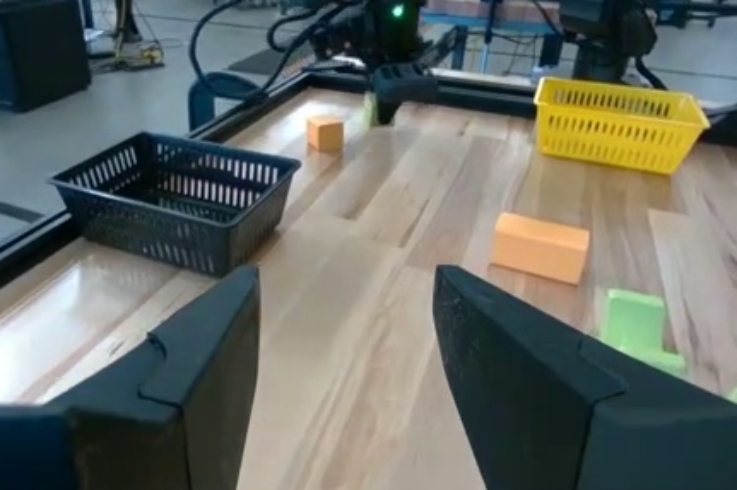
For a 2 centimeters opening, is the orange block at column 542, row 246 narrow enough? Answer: no
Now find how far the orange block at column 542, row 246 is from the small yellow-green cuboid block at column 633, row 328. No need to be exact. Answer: approx 8 centimeters
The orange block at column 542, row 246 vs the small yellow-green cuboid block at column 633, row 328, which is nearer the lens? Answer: The small yellow-green cuboid block, it seems.
